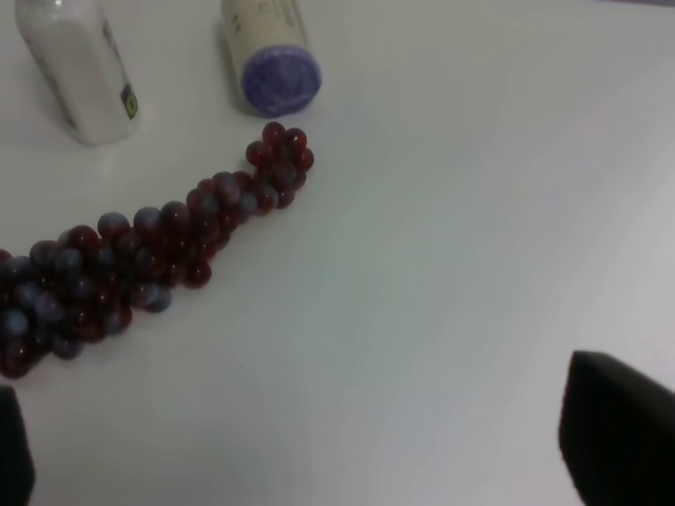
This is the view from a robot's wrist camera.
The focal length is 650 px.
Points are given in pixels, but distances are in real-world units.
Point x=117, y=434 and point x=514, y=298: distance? 26.5 centimetres.
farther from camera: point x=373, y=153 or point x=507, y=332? Point x=373, y=153.
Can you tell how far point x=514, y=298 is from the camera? 43.6 centimetres.
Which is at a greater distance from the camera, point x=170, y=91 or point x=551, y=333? Point x=170, y=91.
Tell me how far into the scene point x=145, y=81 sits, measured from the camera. 56.4 centimetres.
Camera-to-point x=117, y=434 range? 38.4 centimetres.
